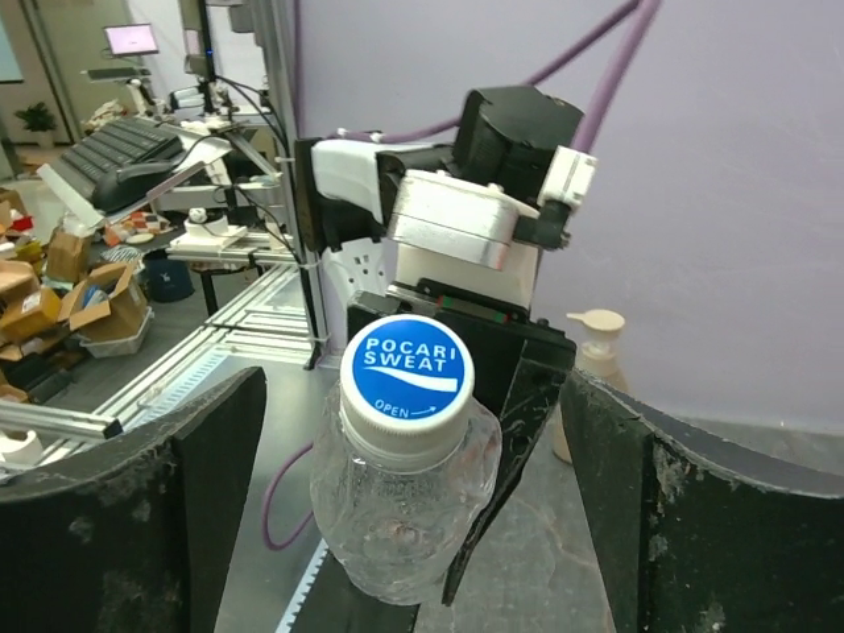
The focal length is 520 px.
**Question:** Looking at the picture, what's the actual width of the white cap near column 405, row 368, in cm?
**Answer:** approx. 2.8 cm

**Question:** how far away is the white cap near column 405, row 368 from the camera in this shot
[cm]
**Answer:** approx. 11.1 cm

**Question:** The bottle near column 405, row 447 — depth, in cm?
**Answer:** approx. 11.0 cm

